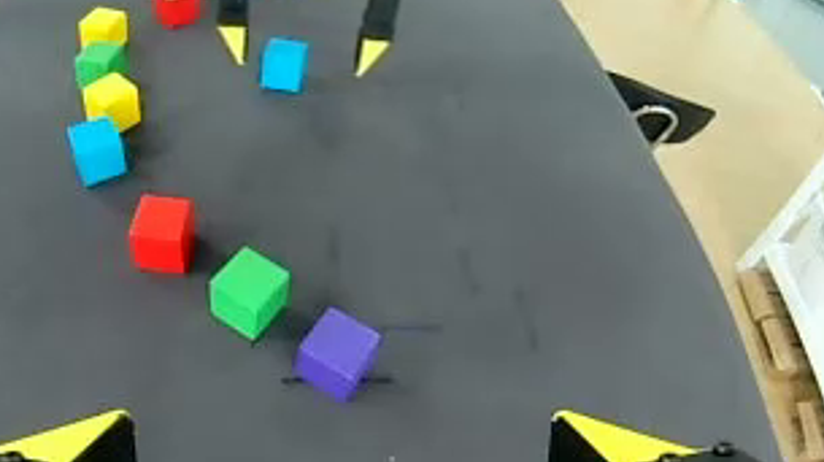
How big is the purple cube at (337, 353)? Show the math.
Real span ≈ 3.2 cm
Edge pixels: (309, 337), (367, 372)
Span in the image = √((367 − 309)² + (372 − 337)²) = 68 px
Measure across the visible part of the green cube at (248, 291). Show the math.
Real span ≈ 3.9 cm
Edge pixels: (226, 322), (272, 261)
Span in the image = √((272 − 226)² + (322 − 261)²) = 76 px
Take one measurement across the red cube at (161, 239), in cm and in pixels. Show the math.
Real span ≈ 4.1 cm
Edge pixels: (158, 270), (166, 198)
Span in the image = √((166 − 158)² + (270 − 198)²) = 72 px
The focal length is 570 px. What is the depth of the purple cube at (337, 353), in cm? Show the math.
Depth = focal length × real span / span in the image = 570 × 3.2 / 68 = 26.8 cm
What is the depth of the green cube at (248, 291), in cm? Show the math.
Depth = focal length × real span / span in the image = 570 × 3.9 / 76 = 29.2 cm
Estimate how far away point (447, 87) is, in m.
0.47
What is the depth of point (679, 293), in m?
0.36
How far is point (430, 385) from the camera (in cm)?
29.0
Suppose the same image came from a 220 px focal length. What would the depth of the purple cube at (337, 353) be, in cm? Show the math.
Depth = focal length × real span / span in the image = 220 × 3.2 / 68 = 10.4 cm
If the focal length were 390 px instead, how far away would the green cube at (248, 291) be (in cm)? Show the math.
Depth = focal length × real span / span in the image = 390 × 3.9 / 76 = 20.0 cm
